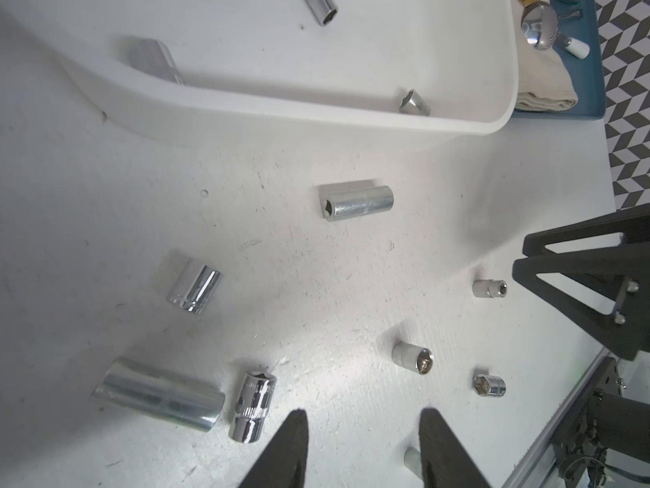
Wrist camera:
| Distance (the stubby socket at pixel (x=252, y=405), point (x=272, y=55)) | 19cm |
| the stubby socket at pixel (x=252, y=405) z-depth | 13cm |
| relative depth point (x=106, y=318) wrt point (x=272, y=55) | -5cm |
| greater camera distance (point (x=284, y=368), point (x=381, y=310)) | point (x=381, y=310) |
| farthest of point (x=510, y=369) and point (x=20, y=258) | point (x=510, y=369) |
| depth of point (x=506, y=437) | 25cm |
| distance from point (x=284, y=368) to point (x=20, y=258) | 12cm |
